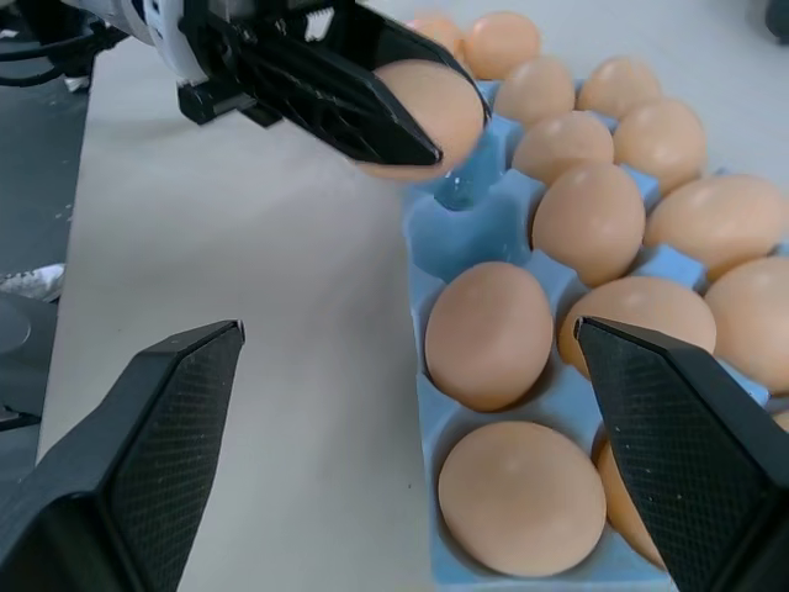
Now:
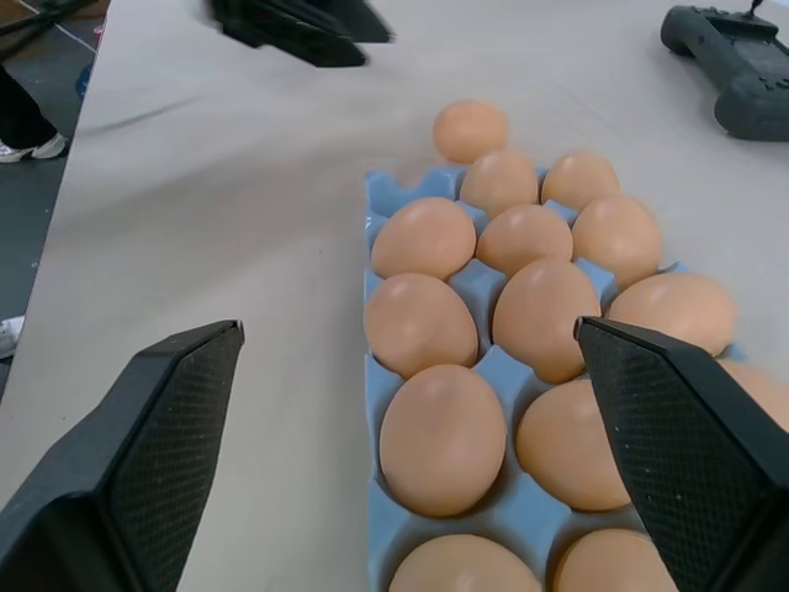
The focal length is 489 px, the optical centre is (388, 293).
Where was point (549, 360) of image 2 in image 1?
[591, 263]
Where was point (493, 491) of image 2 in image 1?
[540, 383]
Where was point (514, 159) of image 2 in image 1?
[550, 68]
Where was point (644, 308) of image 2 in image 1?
[687, 212]
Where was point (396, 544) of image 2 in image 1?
[447, 431]
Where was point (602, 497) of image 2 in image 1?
hidden
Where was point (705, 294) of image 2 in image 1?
[754, 193]
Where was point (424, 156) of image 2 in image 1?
hidden
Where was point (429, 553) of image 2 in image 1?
[480, 436]
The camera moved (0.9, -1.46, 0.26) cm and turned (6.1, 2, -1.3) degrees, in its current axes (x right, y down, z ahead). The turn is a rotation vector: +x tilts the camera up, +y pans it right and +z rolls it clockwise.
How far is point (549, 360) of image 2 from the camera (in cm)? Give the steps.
In image 1: (591, 263)
Lens distortion: small
Corrected for the turn = (591, 263) rotated by (-6.1, -2, 1.3) degrees = (571, 320)
Disparity in y = 320 - 360 = -40 px
Pixels from centre = 320 - 293 = 27 px
Depth = (focal length * move down - pixels from centre * move ahead) / disparity = (489 * (-1.46) - 27 * 0.26) / (-40) = (-713.94 - 7.02) / (-40) = -720.96 / (-40) = 18.0 cm
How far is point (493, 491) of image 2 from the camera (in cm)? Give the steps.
In image 1: (540, 383)
Lens distortion: small
Corrected for the turn = (540, 383) rotated by (-6.1, -2, 1.3) degrees = (522, 440)
Disparity in y = 440 - 491 = -51 px
Pixels from centre = 440 - 293 = 147 px
Depth = (focal length * move down - pixels from centre * move ahead) / disparity = (489 * (-1.46) - 147 * 0.26) / (-51) = (-713.94 - 38.22) / (-51) = -752.16 / (-51) = 14.7 cm
